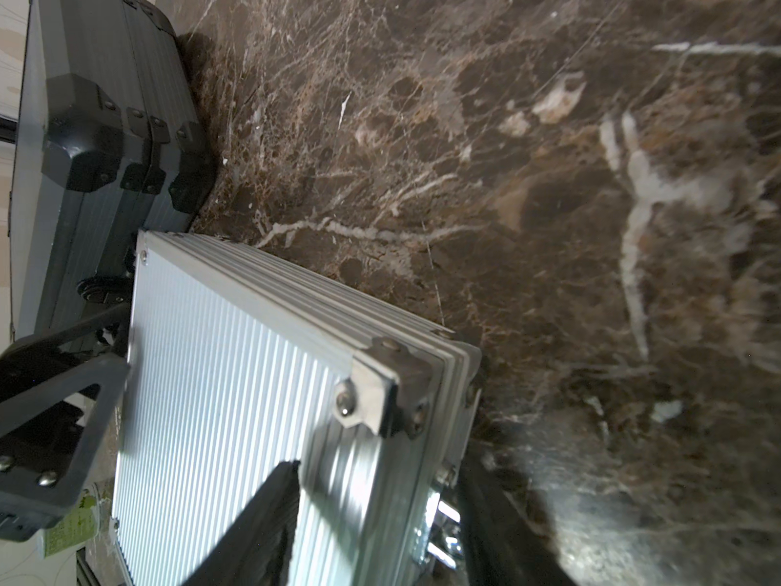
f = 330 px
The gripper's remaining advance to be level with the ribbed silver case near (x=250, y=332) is 0.034 m.
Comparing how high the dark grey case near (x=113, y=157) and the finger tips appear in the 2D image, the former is higher.
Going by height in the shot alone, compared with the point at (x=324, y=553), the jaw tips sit higher.
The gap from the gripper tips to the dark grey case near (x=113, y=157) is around 0.250 m.
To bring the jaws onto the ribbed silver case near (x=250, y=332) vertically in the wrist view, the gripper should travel 0.024 m up.
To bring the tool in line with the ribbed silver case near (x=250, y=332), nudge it left.
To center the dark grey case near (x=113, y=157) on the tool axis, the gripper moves 0.175 m left and 0.065 m up.
